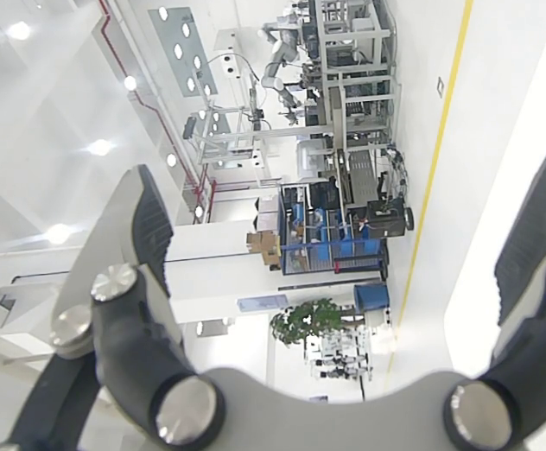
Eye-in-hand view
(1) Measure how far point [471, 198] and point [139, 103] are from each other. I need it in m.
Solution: 6.61 m
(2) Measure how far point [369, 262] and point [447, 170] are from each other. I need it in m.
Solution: 3.39 m
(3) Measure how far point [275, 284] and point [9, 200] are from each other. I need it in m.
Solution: 3.59 m
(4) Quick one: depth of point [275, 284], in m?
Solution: 6.17 m
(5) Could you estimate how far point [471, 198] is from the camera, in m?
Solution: 2.26 m
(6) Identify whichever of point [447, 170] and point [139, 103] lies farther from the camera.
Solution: point [139, 103]
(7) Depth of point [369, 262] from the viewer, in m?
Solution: 5.89 m
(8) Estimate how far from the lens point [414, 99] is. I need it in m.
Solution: 3.21 m
